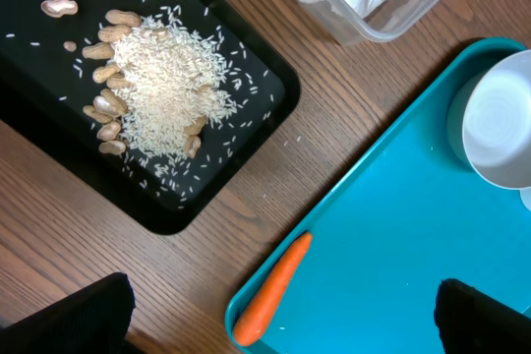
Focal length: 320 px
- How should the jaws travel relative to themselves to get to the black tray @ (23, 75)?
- 229 millimeters left, then 31 millimeters up, then 216 millimeters forward
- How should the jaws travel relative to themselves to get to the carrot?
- 33 millimeters left, then 201 millimeters down, then 152 millimeters forward
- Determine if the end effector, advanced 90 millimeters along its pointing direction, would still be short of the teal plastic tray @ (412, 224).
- yes
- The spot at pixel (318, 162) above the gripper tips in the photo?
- yes
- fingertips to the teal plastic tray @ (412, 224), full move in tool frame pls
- 136 millimeters right, then 123 millimeters down, then 212 millimeters forward
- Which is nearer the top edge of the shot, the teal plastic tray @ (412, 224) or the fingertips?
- the teal plastic tray @ (412, 224)
